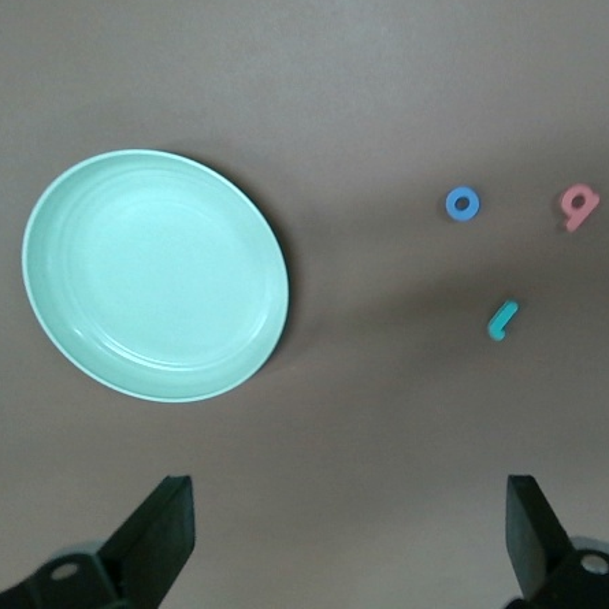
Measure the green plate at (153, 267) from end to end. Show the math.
Physical span ≈ 19.7 cm
Opposite edges: (31, 213), (278, 337)
Span in the image = sqrt((278 - 31)^2 + (337 - 213)^2) = 276 px
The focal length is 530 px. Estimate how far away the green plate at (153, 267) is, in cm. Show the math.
Depth = focal length * physical span / span in the image = 530 * 19.7 / 276 = 37.8 cm
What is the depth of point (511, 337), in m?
0.436
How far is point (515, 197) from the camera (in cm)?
40.2
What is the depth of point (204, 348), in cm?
43.0
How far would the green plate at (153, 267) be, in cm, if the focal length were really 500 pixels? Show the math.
Depth = focal length * physical span / span in the image = 500 * 19.7 / 276 = 35.7 cm
